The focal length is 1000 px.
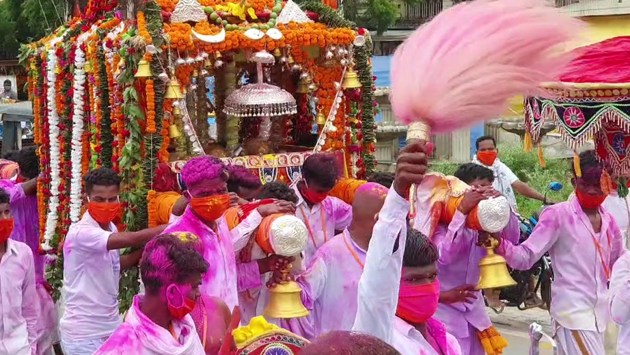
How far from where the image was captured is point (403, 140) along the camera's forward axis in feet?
57.0

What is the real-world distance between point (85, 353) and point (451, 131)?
11.3 ft

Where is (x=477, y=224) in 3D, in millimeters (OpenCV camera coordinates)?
(916, 266, 5597)

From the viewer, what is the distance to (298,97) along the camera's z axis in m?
8.84

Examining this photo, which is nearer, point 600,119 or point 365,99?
point 600,119

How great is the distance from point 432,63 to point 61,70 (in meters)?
5.38

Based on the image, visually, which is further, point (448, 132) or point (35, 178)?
point (35, 178)

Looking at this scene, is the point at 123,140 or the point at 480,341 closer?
the point at 480,341

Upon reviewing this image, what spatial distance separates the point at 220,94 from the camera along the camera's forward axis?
8587 mm

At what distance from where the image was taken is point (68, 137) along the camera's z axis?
8.22 metres

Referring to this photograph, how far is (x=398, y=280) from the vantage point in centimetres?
319

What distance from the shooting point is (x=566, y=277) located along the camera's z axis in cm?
613

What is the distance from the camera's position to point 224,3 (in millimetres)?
7659

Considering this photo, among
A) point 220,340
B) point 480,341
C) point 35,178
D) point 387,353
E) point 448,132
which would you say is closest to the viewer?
point 387,353

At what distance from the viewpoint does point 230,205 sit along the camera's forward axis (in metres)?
5.68

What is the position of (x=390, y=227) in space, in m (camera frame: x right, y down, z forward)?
(0.23, 0.15, 3.08)

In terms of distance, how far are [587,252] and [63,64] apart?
447cm

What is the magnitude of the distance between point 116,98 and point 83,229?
4.96 feet

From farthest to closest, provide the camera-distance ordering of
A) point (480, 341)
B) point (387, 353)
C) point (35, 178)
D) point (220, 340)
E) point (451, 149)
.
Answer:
point (451, 149)
point (35, 178)
point (480, 341)
point (220, 340)
point (387, 353)

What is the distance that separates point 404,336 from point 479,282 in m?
2.29

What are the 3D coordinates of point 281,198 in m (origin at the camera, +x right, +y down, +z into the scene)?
(-0.20, 0.12, 5.96)

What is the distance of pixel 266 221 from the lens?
527 cm

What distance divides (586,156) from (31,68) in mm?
5300
